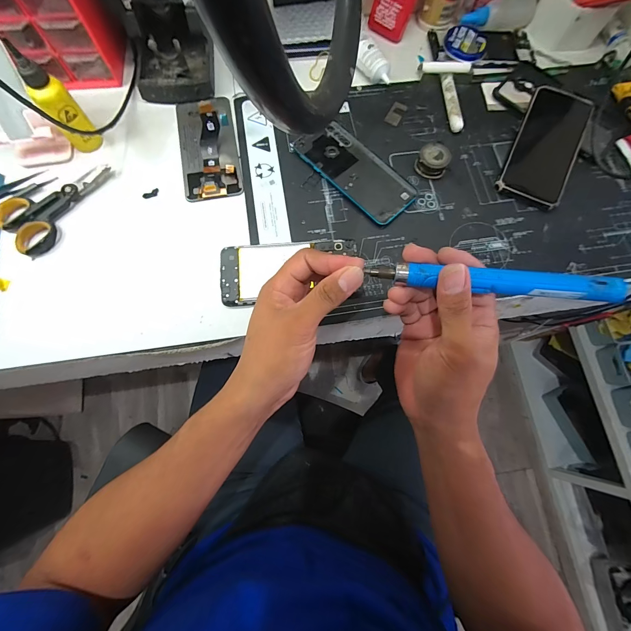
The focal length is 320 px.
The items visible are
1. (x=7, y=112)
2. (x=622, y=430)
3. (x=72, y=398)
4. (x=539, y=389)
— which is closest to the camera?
(x=7, y=112)

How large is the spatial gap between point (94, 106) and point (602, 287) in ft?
1.961

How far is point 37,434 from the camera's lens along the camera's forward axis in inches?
39.45

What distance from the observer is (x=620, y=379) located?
807mm

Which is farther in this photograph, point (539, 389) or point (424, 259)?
point (539, 389)

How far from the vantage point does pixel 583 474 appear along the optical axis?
0.979 metres

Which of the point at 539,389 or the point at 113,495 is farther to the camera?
the point at 539,389

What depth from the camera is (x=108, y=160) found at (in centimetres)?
39.9

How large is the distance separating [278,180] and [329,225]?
90 mm

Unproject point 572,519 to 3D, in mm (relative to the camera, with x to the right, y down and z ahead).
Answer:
(804, 636, 987)

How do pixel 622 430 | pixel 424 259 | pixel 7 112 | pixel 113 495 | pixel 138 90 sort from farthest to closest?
1. pixel 622 430
2. pixel 138 90
3. pixel 7 112
4. pixel 113 495
5. pixel 424 259

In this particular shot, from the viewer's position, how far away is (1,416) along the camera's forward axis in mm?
810

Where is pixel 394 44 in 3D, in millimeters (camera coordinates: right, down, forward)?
(122, -419, 488)

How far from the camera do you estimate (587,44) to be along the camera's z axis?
0.485 meters

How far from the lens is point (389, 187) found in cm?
40.5

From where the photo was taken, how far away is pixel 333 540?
1.043 feet

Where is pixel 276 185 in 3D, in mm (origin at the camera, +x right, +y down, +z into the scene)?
(-49, -166, 402)

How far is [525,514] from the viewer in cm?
100.4

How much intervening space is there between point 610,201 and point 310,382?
2.846 feet

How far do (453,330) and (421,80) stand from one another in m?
0.425

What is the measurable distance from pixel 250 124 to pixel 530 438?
48.52 inches

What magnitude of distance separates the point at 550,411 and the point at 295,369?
119.2cm
